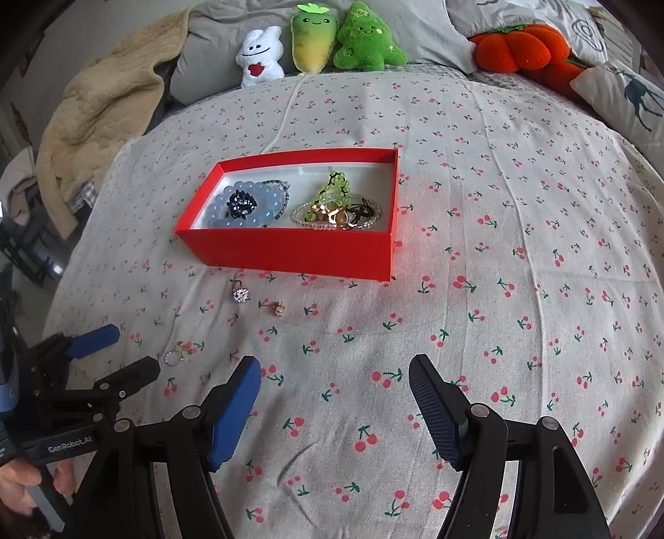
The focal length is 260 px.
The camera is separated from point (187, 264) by 23.7 cm.
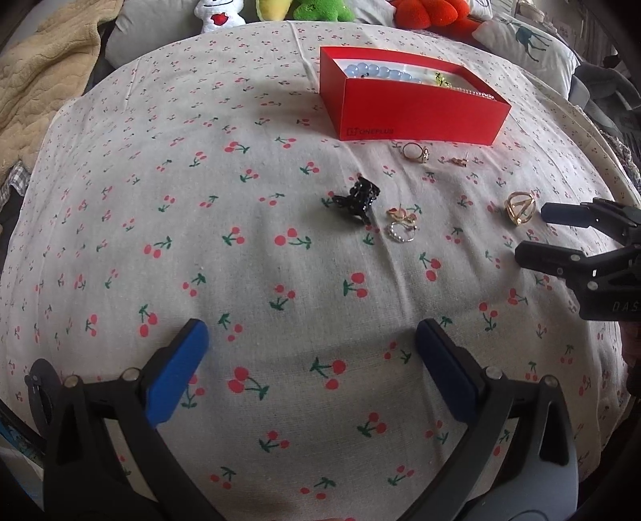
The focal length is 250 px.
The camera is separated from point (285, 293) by 11.4 cm.
